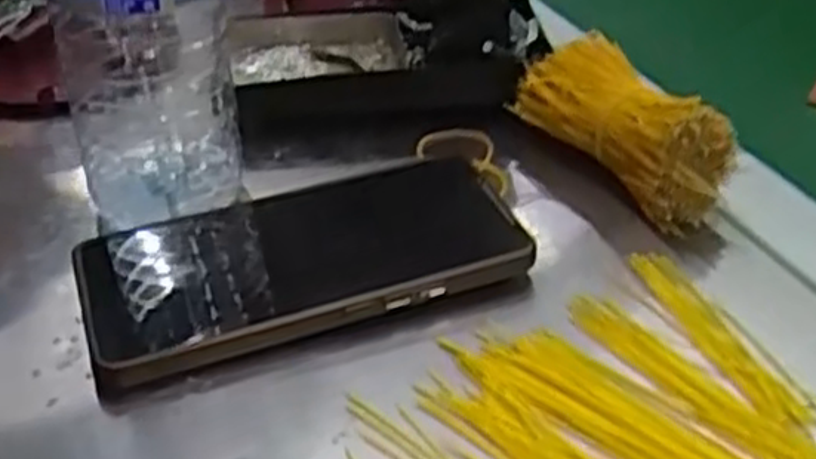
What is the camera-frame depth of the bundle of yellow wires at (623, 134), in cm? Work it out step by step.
Edge pixels: (535, 62), (714, 206)
Physical span parallel to the image plane ≈ 9.8 cm
Apparent span = sqrt((714 - 535)^2 + (206 - 62)^2) = 230 px
Focal length ≈ 1010 px
Depth = focal length * physical span / apparent span = 1010 * 9.8 / 230 = 43.0 cm
